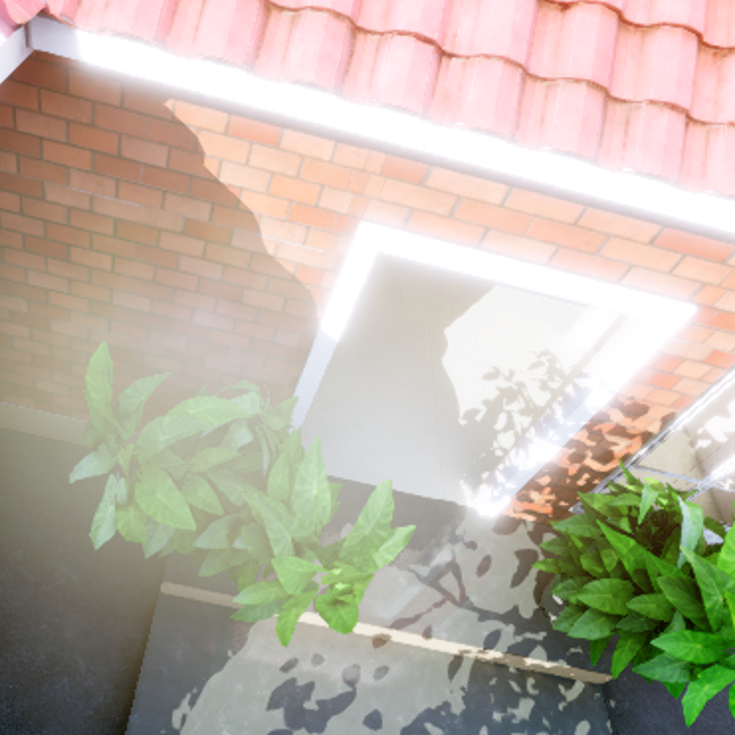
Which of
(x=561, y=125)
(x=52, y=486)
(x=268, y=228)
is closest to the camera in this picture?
(x=561, y=125)

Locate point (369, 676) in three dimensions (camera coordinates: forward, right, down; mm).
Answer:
(4195, -31, 1907)

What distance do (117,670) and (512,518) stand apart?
2.95m

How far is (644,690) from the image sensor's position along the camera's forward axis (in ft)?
16.4

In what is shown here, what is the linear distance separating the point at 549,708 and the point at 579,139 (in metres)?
3.66

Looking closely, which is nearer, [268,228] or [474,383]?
[268,228]

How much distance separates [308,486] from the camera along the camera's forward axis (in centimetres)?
283

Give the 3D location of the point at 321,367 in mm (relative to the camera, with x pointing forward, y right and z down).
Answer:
(3820, -298, -12)

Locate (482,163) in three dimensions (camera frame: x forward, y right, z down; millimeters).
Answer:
(2536, 435, -814)

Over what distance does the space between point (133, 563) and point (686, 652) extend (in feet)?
10.3

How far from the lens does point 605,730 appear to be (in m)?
4.54

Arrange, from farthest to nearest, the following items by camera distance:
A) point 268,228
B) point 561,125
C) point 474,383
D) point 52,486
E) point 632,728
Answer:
point 474,383, point 632,728, point 52,486, point 268,228, point 561,125

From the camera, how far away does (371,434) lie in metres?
5.15

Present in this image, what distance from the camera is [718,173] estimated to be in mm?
2597

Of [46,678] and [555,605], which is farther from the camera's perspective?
[555,605]

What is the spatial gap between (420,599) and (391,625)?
289mm

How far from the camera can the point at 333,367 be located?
547 centimetres

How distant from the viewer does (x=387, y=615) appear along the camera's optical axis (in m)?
4.27

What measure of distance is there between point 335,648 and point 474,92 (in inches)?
135

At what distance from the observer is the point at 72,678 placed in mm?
3691

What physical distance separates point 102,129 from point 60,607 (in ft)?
9.70

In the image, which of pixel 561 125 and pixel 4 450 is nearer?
pixel 561 125

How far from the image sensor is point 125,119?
264 centimetres
